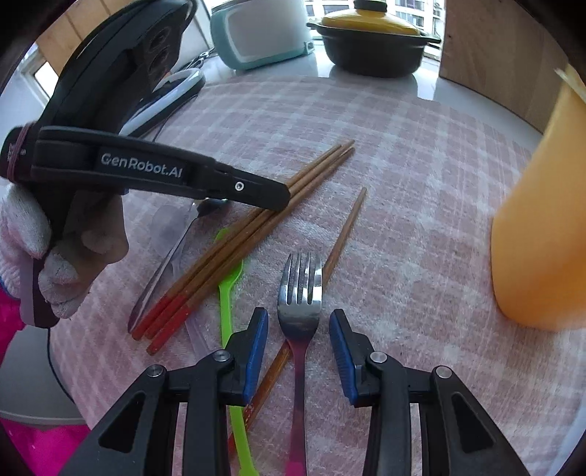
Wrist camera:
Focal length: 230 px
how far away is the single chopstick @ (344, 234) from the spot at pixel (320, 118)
approx. 13.5 centimetres
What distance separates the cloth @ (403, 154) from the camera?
approx. 16.3 centimetres
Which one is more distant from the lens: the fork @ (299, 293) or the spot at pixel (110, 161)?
the fork @ (299, 293)
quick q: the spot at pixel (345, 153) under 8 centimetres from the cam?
no
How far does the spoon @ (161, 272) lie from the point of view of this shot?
approx. 16.2 centimetres
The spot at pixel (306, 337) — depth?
approx. 12.0 centimetres
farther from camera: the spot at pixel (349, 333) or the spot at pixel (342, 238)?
the spot at pixel (342, 238)
